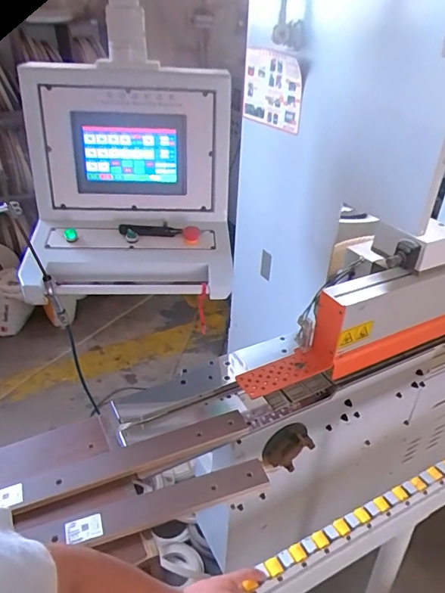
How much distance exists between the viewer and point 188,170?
116.4 centimetres

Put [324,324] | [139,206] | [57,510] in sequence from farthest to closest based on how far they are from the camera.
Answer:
[139,206] > [324,324] > [57,510]

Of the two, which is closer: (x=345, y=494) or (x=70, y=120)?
(x=70, y=120)

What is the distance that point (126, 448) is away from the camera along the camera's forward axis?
3.021ft

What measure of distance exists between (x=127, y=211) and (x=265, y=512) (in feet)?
3.090

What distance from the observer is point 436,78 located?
132.1 cm

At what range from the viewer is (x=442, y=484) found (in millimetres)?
888

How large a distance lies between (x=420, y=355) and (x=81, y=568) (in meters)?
1.050

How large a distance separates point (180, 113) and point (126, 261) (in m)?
0.415

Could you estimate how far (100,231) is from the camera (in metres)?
1.145

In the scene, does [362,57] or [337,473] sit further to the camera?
[337,473]

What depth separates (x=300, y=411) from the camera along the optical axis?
1.048 meters

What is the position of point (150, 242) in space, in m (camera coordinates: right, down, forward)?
(-0.183, -0.137, 1.097)

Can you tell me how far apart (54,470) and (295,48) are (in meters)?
1.184

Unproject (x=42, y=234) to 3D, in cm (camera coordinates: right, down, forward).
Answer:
(-48.1, -16.6, 115.4)

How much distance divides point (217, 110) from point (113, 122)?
316 millimetres

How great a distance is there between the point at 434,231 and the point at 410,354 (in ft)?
1.122

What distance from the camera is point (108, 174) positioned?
1149mm

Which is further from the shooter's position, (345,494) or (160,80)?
(345,494)

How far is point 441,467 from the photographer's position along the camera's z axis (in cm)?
90.6

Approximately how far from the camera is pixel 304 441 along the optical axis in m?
1.079

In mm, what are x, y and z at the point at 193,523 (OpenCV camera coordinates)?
(-112, 873, 1668)

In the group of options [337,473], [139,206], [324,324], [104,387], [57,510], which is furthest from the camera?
[104,387]
